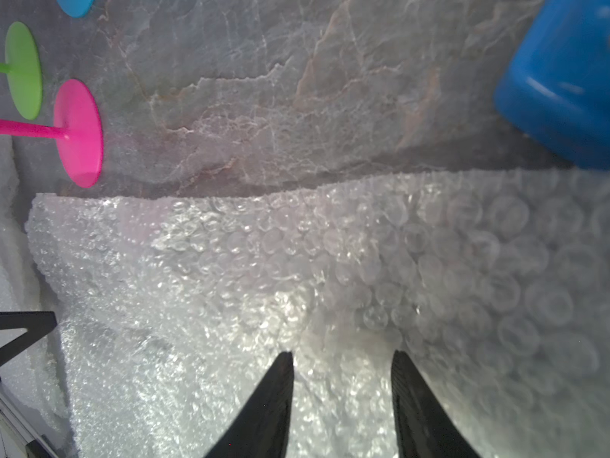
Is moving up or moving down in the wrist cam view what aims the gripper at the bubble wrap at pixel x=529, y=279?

up

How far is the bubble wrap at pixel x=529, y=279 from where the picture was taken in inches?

about 3.2 inches

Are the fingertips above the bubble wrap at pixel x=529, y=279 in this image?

no

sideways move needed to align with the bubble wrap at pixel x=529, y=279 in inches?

2.3 inches to the right

